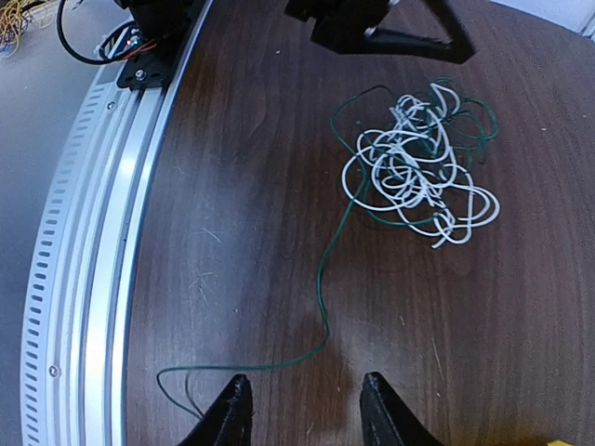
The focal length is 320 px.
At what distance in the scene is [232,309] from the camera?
0.736ft

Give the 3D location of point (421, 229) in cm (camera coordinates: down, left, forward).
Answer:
(0.7, -9.7, 24.3)

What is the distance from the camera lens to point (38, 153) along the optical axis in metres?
0.27

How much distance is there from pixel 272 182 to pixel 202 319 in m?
0.12

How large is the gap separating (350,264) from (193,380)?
148 millimetres

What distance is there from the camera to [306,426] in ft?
0.64

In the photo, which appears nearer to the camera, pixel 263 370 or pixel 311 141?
pixel 263 370

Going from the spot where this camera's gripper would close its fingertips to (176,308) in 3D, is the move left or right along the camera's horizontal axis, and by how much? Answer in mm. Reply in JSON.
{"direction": "left", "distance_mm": 99}

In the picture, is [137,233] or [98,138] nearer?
[137,233]

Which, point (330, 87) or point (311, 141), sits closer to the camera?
point (311, 141)

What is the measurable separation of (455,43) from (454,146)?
148mm

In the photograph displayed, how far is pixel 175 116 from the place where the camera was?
28.3 centimetres

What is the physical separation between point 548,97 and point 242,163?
38.7cm

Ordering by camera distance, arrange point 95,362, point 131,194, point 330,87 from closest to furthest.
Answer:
point 95,362
point 131,194
point 330,87

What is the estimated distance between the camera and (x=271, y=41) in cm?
31.7

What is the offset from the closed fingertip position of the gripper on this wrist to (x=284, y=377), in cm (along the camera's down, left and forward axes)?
(5.8, 1.4, 11.5)

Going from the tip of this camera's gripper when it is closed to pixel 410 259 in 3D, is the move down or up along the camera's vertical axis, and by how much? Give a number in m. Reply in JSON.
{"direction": "up", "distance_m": 0.024}

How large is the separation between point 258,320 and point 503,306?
0.20 m

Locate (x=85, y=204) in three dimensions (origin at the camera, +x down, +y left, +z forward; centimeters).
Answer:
(-1.5, 20.5, 25.2)

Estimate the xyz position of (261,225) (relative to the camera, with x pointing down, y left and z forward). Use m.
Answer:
(0.003, 0.031, 0.246)

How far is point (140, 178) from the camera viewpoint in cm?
26.1

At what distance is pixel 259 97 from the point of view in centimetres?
28.9

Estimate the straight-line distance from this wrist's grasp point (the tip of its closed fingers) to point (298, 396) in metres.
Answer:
0.13

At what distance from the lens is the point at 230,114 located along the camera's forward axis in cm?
28.2

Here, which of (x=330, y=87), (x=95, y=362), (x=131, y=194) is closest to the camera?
(x=95, y=362)

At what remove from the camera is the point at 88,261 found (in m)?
0.23

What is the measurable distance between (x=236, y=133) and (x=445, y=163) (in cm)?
18.7
